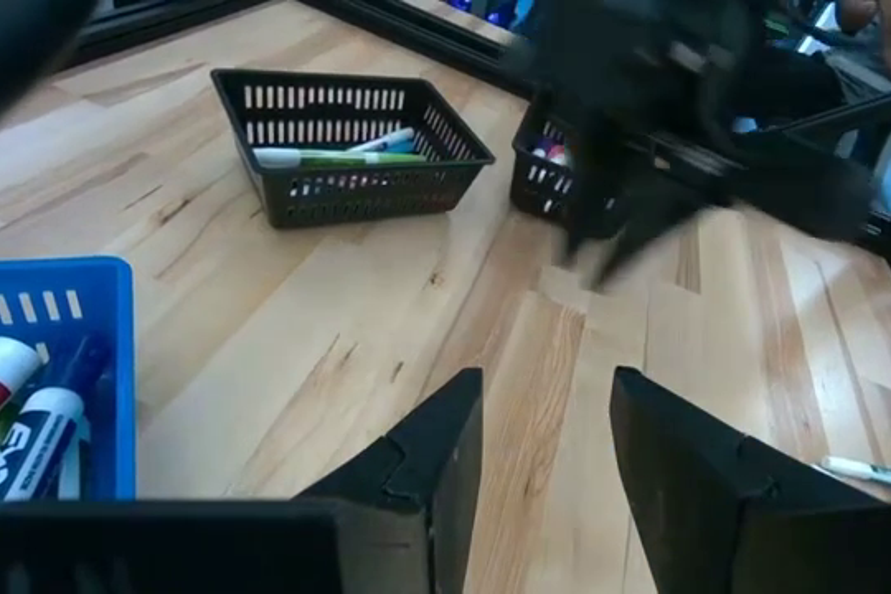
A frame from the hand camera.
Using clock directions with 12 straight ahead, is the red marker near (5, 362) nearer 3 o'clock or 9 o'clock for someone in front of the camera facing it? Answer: 3 o'clock
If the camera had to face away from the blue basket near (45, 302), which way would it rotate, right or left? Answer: right
